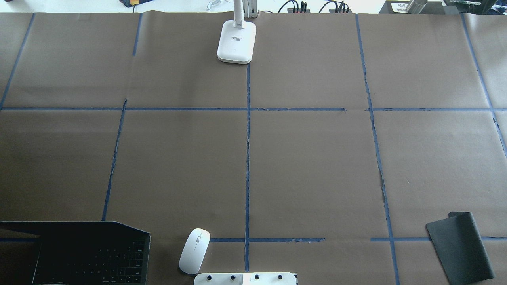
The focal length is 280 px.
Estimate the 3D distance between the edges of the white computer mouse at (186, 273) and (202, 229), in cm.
11.5
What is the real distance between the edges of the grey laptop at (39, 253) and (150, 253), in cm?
29.4
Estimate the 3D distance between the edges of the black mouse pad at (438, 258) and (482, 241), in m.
0.132
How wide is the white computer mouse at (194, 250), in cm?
5.7
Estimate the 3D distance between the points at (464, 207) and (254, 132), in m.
0.643
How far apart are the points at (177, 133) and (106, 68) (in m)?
0.357
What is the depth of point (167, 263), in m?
0.734
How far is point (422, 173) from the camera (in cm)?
82.4
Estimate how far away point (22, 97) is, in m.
0.899
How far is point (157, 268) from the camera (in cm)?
73.0
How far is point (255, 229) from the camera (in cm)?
76.3
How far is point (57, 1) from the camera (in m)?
1.199
